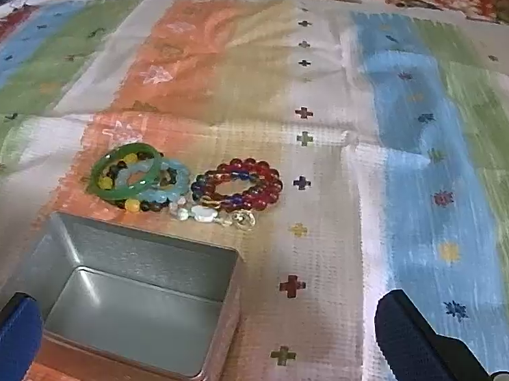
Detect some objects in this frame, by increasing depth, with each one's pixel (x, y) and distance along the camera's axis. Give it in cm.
light blue bracelet: [156, 194], 36.8 cm
red beaded bracelet: [266, 187], 37.4 cm
green bangle: [111, 162], 41.5 cm

